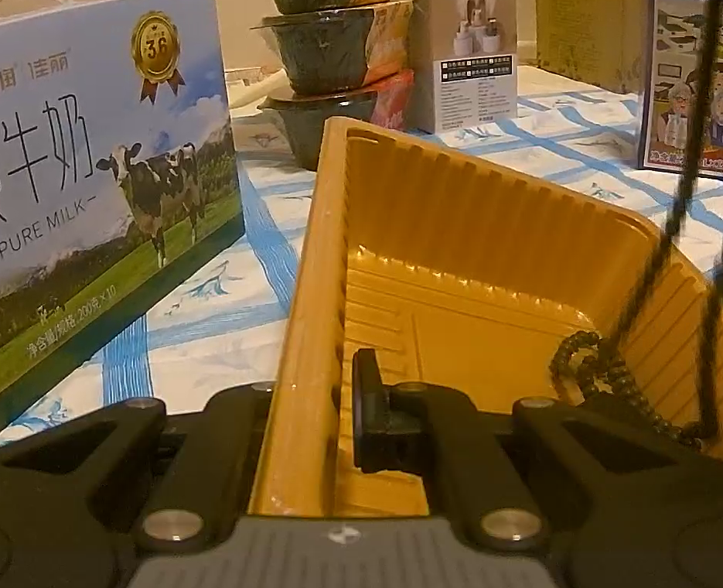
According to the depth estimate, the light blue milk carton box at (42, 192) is 27.1 cm from the camera.
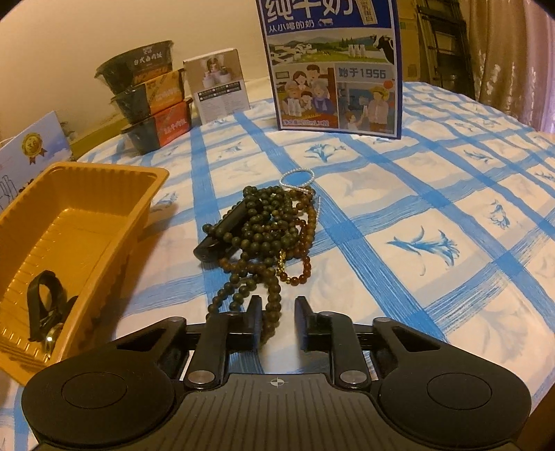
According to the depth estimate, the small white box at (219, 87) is 56.0 cm from the camera.
